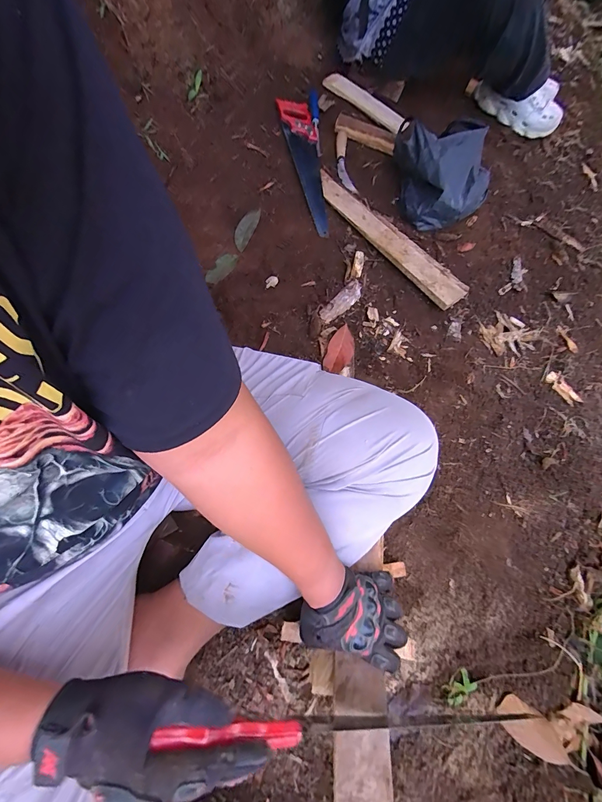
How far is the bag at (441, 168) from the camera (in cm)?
88.7
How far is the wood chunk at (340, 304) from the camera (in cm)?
77.7
